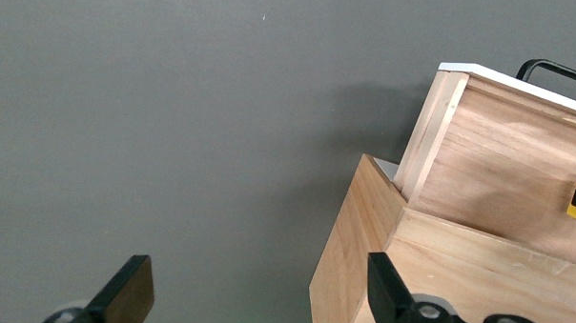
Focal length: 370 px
Looking at this frame, how far are the fingertips from the black handle @ [531, 65]?
[A] 0.566 m [B] 0.805 m [C] 0.398 m
C
